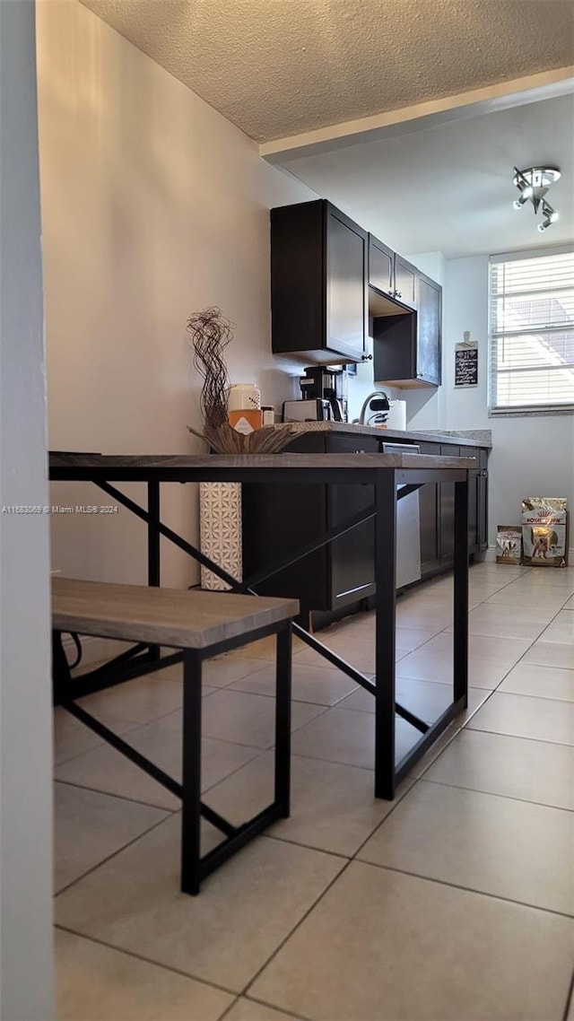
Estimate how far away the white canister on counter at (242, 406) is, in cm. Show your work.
Edge pixels: (245, 384), (245, 435)
True size ≈ 20.9 cm
Size in the image = 435 − 384 = 51 px
Focal length ≈ 730 px
Depth = focal length × true size / size in the image = 730 × 20.9 / 51 = 299.2 cm
